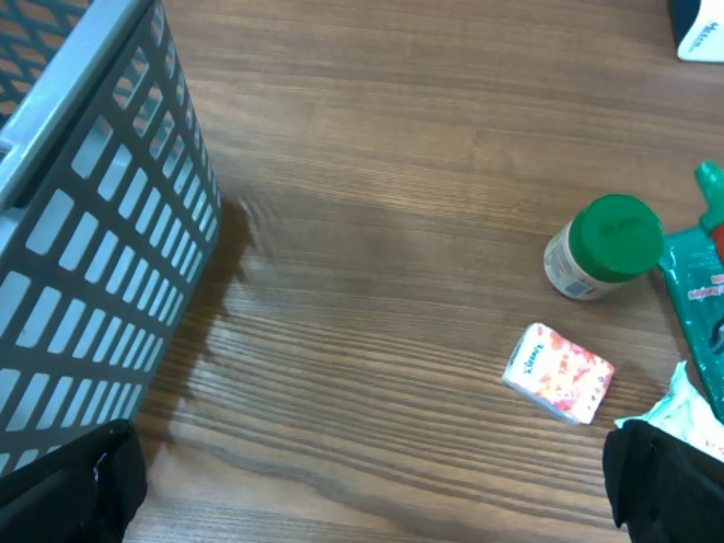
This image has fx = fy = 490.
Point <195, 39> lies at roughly 52.4 cm from the camera.
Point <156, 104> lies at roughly 25.0 cm from the camera.
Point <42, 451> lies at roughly 25.1 cm from the camera.
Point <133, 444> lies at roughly 9.6 cm from the camera.
